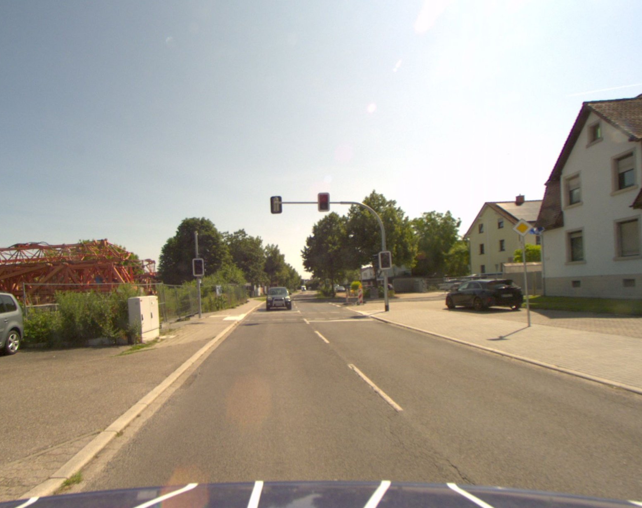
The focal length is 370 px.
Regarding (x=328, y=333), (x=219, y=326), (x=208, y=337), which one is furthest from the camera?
(x=219, y=326)

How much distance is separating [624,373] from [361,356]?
4.67 m

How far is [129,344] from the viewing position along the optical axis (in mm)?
10220

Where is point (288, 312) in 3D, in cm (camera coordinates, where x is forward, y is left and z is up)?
(2510, 238, -399)

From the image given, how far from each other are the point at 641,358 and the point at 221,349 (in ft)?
30.9

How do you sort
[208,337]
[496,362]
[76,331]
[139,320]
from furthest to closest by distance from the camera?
[208,337] > [139,320] > [76,331] > [496,362]

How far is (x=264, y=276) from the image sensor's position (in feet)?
241

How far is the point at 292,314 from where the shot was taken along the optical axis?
23.4 metres

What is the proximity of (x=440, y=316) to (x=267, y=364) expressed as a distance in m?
12.5

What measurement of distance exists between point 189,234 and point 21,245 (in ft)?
159

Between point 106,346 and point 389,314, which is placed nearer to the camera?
point 106,346

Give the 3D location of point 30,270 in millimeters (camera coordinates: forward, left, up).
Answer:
(13371, 11723, -613)

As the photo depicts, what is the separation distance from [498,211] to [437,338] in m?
43.4

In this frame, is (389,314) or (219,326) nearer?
(219,326)

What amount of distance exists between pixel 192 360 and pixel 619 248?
20.9 metres

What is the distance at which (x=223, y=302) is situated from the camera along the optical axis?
28.1m

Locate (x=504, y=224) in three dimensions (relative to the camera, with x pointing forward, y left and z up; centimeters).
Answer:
(5214, -2216, 332)

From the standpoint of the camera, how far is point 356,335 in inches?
525

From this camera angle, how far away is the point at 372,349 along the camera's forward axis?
10282 mm

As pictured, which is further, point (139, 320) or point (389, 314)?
point (389, 314)

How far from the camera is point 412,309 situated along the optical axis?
2422 cm

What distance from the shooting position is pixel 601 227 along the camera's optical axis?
21456mm

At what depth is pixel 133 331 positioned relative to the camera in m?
10.1
